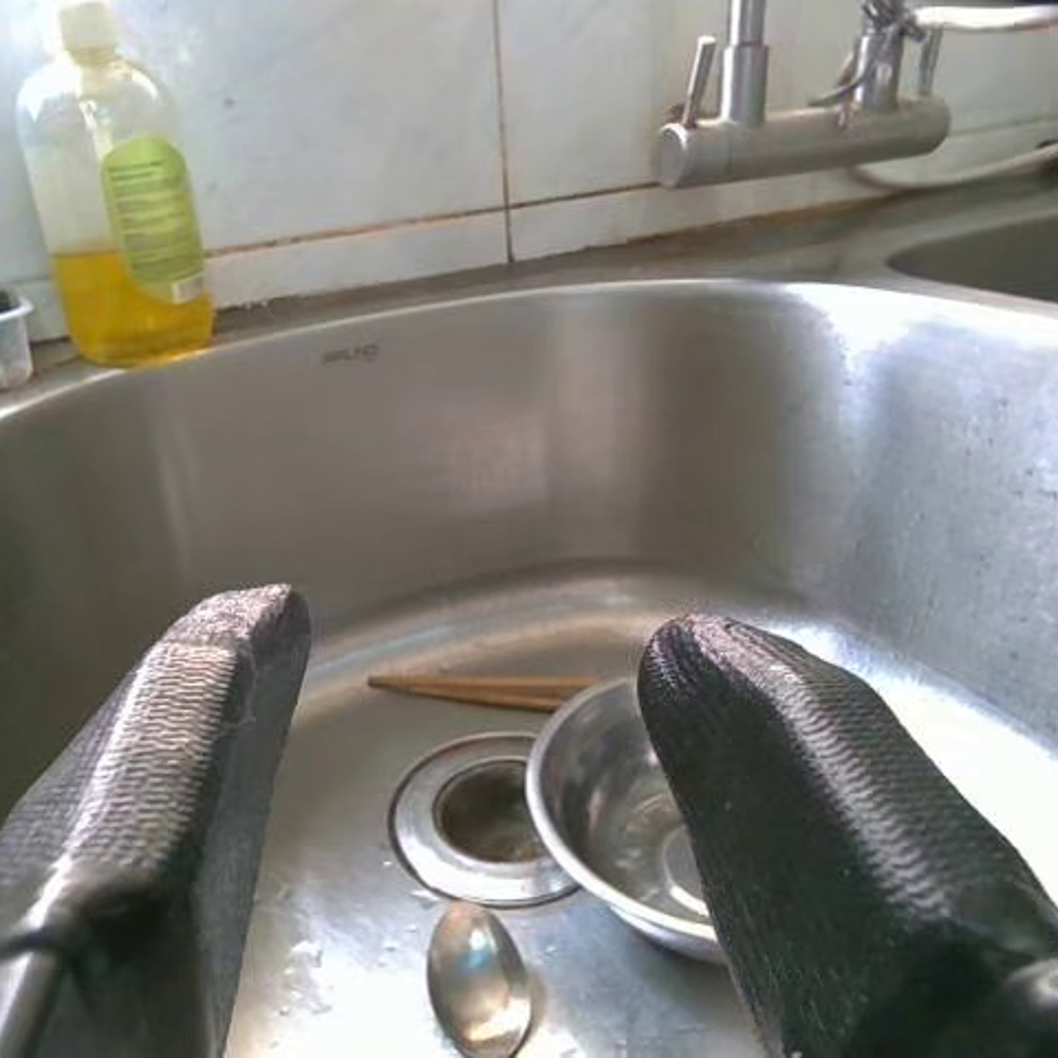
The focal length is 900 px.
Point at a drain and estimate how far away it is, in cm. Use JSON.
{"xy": [483, 818], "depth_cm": 41.1}
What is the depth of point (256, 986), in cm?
34.1
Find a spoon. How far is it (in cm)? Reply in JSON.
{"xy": [479, 975], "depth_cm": 31.5}
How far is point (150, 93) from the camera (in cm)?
38.4
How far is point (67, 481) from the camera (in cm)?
38.4
